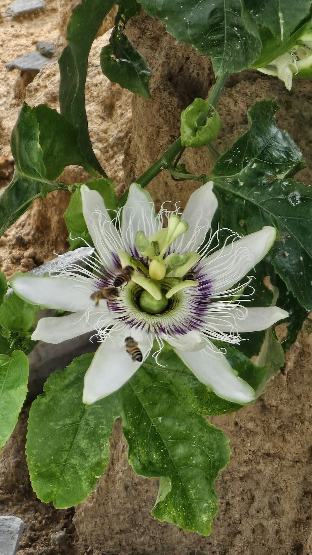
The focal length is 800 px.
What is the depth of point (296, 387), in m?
0.31
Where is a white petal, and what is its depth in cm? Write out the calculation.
Location: (54, 291)
Edge pixels: (10, 284), (90, 296)
Apparent span = sqrt((90 - 10)^2 + (296 - 284)^2) = 81 px
Physical span: about 2.4 cm
Depth = focal length * physical span / apparent span = 800 * 2.4 / 81 = 23.7 cm
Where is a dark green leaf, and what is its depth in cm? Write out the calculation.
Location: (173, 447)
Edge pixels: (143, 366), (207, 534)
Apparent span = sqrt((207 - 143)^2 + (534 - 366)^2) = 180 px
Physical span: about 6.0 cm
Depth = focal length * physical span / apparent span = 800 * 6.0 / 180 = 26.7 cm
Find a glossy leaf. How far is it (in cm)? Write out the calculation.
Location: (146, 432)
Edge pixels: (26, 449), (261, 392)
Apparent span = sqrt((261 - 26)^2 + (449 - 392)^2) = 242 px
Physical span: about 8.1 cm
Depth = focal length * physical span / apparent span = 800 * 8.1 / 242 = 26.8 cm
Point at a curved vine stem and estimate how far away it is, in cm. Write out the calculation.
Location: (176, 145)
Edge pixels: (122, 205), (227, 72)
Apparent span = sqrt((227 - 122)^2 + (205 - 72)^2) = 169 px
Physical span: about 5.9 cm
Depth = focal length * physical span / apparent span = 800 * 5.9 / 169 = 27.9 cm
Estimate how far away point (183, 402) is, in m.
0.27
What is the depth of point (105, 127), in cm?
38.2
